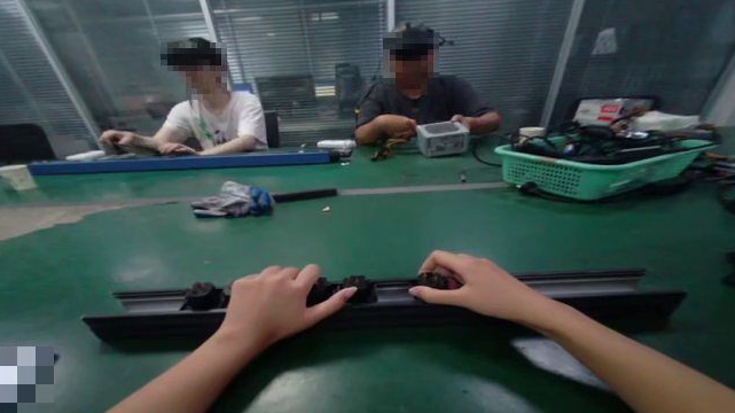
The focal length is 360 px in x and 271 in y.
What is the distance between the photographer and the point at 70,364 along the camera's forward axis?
33.9 centimetres

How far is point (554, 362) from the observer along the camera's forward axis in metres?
0.297

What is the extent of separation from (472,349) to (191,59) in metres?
1.800

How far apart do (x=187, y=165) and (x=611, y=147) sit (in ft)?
4.354

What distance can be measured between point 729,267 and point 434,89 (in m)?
1.488

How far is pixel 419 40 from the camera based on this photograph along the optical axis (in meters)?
1.598

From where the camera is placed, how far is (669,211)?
0.714 meters

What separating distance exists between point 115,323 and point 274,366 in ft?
0.639

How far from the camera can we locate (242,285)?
330 millimetres

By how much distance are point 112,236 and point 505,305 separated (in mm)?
730

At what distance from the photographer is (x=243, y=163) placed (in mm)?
1353

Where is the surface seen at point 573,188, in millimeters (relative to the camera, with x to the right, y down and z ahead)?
(420, -39, 782)

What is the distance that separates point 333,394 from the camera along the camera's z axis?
0.874ft

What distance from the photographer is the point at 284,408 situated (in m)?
0.252

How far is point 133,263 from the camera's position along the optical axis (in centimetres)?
56.3

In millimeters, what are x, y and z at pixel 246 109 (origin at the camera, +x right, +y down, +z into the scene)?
(-539, -537, 1769)

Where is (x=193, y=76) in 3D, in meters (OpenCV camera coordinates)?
(-0.751, -0.704, 1.762)
